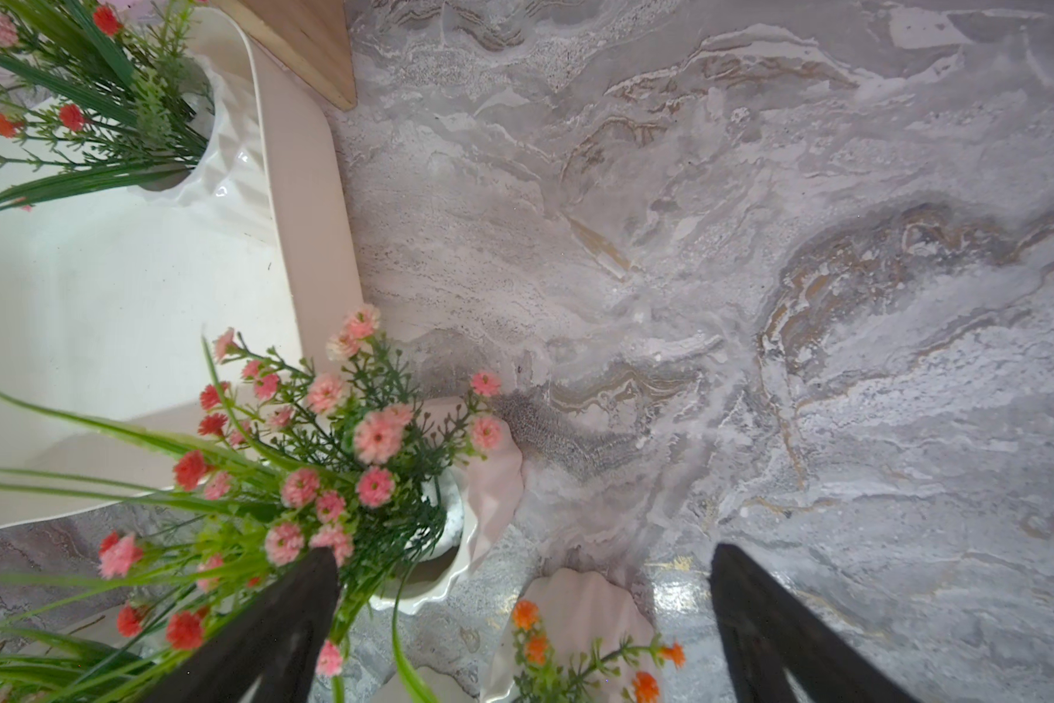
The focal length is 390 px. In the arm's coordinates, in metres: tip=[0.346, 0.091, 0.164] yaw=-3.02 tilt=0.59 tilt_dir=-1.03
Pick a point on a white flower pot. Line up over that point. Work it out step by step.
White flower pot: pixel (585, 608)
Spot straight below the gripper: (585, 454)
Offset right in the image ≈ 0.004 m
Offset up in the image ≈ -0.066 m
Image right, in the arm's axes = (cos(yaw), sin(yaw)) = (cos(-3.02), sin(-3.02)) = (-0.993, -0.121)
Image up, in the arm's axes = (-sin(yaw), cos(yaw)) = (0.121, -0.993)
Move = offset right × image right + offset up × image up = 0.004 × (-0.993, -0.121) + (-0.066) × (0.121, -0.993) = (-0.012, 0.065) m
Target = tip + move = (0.346, 0.091) + (-0.012, 0.065) = (0.334, 0.156) m
Length of the move = √((-0.012)² + 0.065²) = 0.066 m
Already lined up (within 0.02 m)? 0.066 ≥ 0.02, so no
